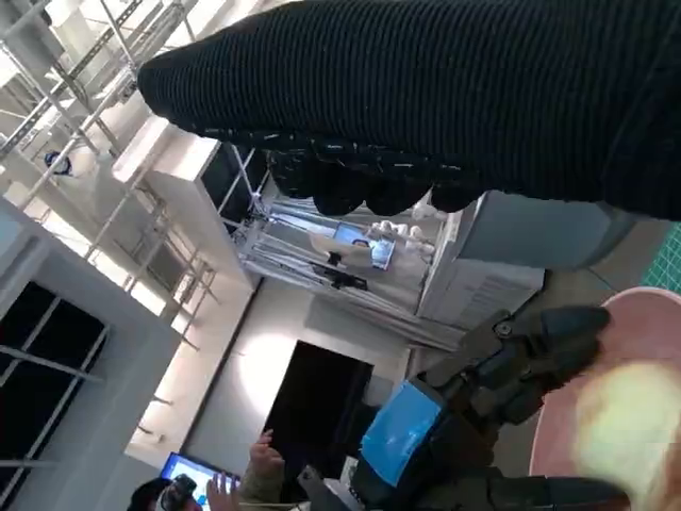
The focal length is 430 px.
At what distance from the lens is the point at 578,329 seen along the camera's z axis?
19.0 cm

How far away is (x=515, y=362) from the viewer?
0.191 meters

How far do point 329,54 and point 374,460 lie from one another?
155 mm

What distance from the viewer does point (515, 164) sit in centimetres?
8.1

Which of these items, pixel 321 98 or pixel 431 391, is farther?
pixel 431 391

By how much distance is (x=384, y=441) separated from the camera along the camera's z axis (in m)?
0.176

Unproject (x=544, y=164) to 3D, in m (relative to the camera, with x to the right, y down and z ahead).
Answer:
(0.038, -0.016, 0.079)

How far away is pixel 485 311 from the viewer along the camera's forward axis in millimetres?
2431

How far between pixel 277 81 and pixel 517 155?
51mm

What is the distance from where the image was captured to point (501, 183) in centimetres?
8.7

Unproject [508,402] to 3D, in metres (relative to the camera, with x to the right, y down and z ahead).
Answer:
(0.076, 0.067, 0.191)

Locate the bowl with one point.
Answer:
(563,421)

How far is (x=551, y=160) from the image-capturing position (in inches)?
3.04

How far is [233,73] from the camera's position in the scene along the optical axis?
0.093 m

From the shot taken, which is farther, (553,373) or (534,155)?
(553,373)

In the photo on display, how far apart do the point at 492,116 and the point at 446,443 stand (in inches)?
5.58

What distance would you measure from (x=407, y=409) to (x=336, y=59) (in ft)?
0.470
